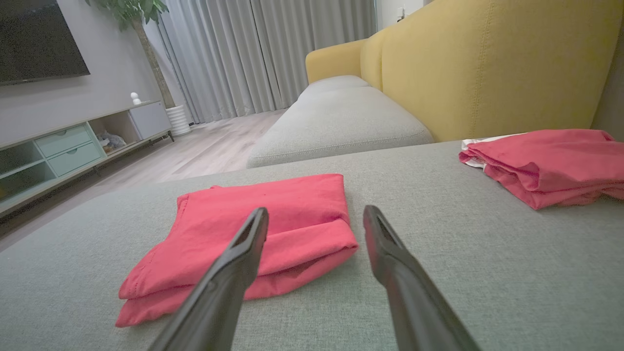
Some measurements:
Prompt: Give me the direct distance from point (105, 310) to point (332, 317). Measure in mm. Leave out the unit.
Response: 221

Prompt: Give me the depth of point (169, 156). Measure in mm. Leave out the unit.
Response: 2291

Prompt: Depth ordering question: point (383, 338) in front of point (481, 229) relative to the camera?
Response: Yes

